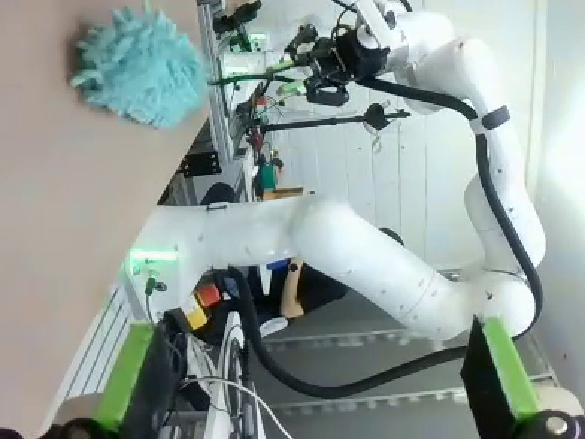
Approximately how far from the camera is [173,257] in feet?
2.868

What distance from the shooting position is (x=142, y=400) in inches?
4.49

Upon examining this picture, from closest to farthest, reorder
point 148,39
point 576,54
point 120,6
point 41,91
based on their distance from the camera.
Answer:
point 41,91, point 148,39, point 120,6, point 576,54

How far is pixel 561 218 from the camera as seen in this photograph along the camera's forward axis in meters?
3.455

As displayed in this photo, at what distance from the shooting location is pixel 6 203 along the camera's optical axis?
0.334 m

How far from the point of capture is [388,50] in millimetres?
779

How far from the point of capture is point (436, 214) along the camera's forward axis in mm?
3824

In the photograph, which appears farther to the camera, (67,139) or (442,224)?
(442,224)

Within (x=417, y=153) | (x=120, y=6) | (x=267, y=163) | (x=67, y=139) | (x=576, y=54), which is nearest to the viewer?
(x=67, y=139)

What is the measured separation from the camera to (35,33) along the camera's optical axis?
0.372 meters

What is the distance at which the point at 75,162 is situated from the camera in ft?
1.453

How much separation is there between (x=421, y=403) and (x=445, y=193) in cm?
146.7

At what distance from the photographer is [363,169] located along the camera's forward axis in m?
3.660

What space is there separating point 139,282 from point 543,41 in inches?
134.57

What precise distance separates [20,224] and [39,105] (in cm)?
9.7

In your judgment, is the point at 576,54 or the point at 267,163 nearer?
the point at 267,163

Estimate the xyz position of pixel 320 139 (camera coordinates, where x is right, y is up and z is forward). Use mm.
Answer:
(182, 527, 3556)

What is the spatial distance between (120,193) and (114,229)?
42 millimetres

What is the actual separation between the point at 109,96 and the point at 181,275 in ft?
1.529

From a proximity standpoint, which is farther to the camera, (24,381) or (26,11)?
(26,11)

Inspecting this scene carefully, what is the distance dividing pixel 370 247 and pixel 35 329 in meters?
0.575

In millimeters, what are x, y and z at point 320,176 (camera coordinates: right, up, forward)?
(188, 289, 3692)

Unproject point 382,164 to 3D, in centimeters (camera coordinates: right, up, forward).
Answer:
(61.4, 36.8, 364.0)
